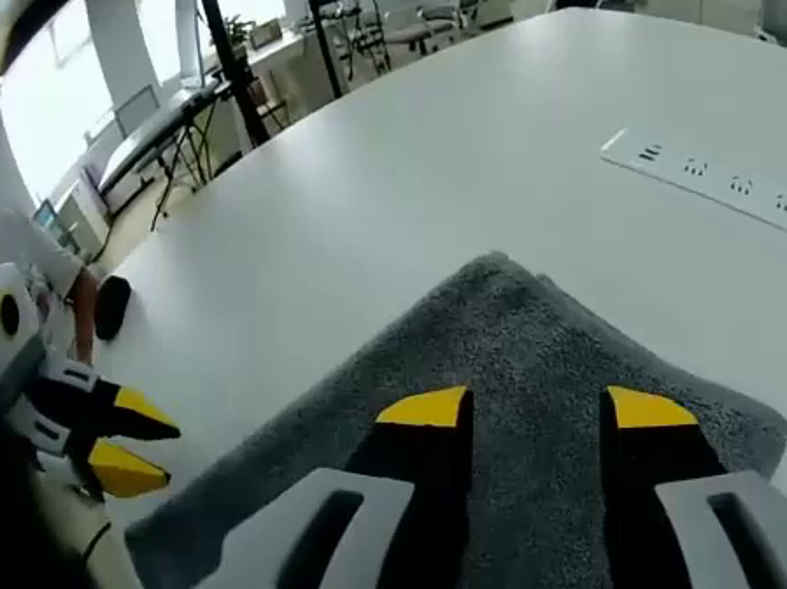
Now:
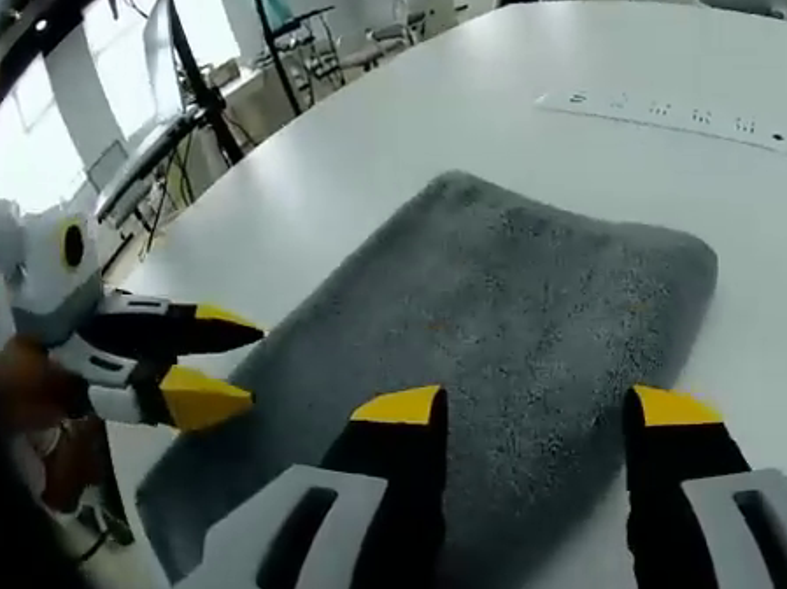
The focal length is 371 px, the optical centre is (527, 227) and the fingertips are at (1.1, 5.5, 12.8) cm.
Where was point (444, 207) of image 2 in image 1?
[485, 306]
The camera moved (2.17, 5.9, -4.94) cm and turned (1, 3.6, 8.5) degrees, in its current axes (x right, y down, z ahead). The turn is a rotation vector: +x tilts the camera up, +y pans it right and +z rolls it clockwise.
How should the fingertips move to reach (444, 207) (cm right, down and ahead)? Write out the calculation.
Match in image 1: (485, 306)
Lens distortion: small
With the camera's turn undone = (485, 306) rotated by (-1, -3.6, -8.5) degrees = (474, 321)
Parallax in y = 321 - 207 = 114 px
Pixels from centre = 321 - 227 = 94 px
Depth = (focal length * move down - pixels from centre * move ahead) / parallax = (371 * 5.9 - 94 * (-4.94)) / 114 = (2188.9 - (-464.36)) / 114 = 2653.26 / 114 = 23.3 cm
Right of the camera = (x - centre x) * depth / focal length = (444 - 527) * 23.3 / 371 = -5.2 cm
Down from the camera = (y - centre y) * depth / focal length = (207 - 227) * 23.3 / 371 = -1.3 cm
Offset = (right, down, depth) - fingertips = (-5.2, -1.3, 23.3) - (1.1, 5.5, 12.8) = (-6.3, -6.8, 10.5) cm
Is that point where the fingertips would close? no
